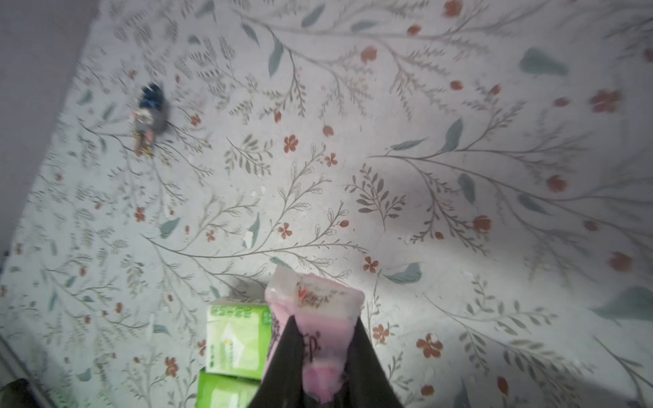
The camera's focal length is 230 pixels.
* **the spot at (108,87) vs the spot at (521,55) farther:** The spot at (108,87).
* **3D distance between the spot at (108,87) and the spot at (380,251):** 0.421 m.
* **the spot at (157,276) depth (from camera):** 0.258 m.
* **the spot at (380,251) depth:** 0.190 m.
